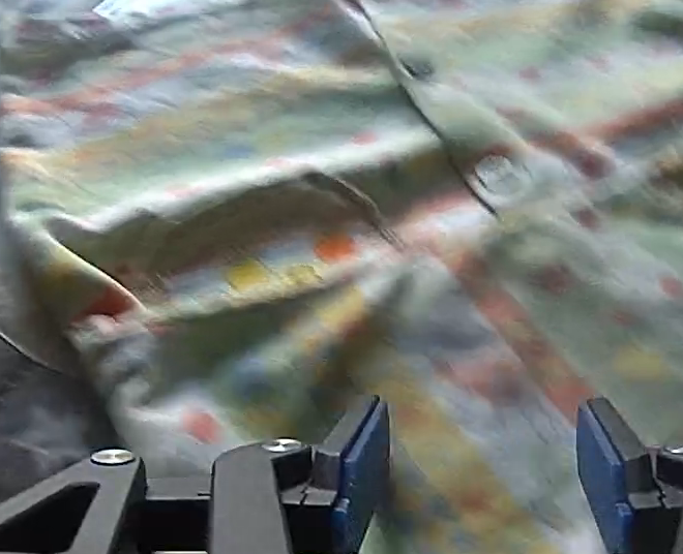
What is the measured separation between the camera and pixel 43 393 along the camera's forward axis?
7.97 inches

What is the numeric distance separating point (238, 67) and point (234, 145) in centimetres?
4.9

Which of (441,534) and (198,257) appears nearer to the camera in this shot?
(441,534)

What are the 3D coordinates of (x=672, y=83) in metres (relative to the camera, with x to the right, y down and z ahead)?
(0.134, -0.080, 0.288)

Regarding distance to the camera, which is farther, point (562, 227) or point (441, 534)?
point (562, 227)

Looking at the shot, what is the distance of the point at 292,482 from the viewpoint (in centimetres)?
10.7

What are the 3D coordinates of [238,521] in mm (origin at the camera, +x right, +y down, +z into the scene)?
(-13, 29, 88)

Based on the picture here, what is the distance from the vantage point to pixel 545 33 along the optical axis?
0.32 meters

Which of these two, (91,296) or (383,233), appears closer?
(91,296)

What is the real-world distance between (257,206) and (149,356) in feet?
0.22

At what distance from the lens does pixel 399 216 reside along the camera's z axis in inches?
9.71

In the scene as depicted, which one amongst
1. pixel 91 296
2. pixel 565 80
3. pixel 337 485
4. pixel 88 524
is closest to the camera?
pixel 88 524

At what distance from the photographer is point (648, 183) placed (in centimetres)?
23.4

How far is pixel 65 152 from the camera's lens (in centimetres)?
26.9

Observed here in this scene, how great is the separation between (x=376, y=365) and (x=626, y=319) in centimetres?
6.8

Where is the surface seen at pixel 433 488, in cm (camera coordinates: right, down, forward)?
(2.0, 4.8, 16.8)

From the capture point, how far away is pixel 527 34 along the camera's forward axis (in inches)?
12.72

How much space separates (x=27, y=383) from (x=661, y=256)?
186 mm

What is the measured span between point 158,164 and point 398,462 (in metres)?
0.15

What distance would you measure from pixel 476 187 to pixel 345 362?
0.09 meters

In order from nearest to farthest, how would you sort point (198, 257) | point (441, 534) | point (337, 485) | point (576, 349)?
point (337, 485) → point (441, 534) → point (576, 349) → point (198, 257)

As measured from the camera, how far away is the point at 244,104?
0.948 feet

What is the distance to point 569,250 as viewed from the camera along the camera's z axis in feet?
0.69
